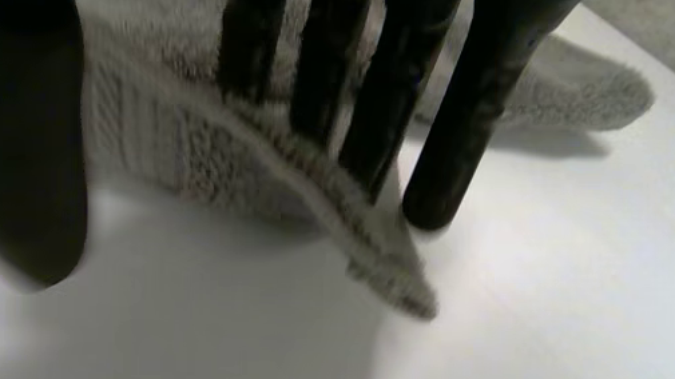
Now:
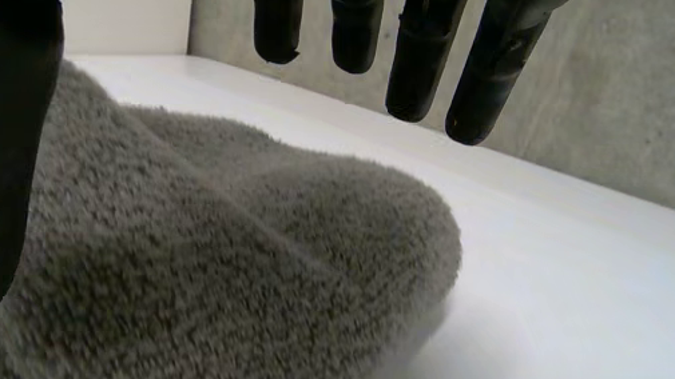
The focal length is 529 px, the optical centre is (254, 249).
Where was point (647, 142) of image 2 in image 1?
out of view
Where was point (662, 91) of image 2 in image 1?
out of view
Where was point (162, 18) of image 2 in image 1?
out of view
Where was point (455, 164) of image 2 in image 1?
out of view
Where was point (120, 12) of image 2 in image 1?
out of view
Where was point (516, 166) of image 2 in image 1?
out of view
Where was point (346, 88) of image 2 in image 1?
out of view
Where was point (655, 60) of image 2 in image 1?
out of view
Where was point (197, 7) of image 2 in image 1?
out of view
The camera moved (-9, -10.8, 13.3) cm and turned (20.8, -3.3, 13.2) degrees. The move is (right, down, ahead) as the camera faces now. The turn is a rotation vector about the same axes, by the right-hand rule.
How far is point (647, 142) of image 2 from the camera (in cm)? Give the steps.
In image 1: out of view, so can't triangulate
Estimated depth ≈ 52.8 cm
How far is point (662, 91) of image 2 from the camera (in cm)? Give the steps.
In image 1: out of view, so can't triangulate
Estimated depth ≈ 51.0 cm
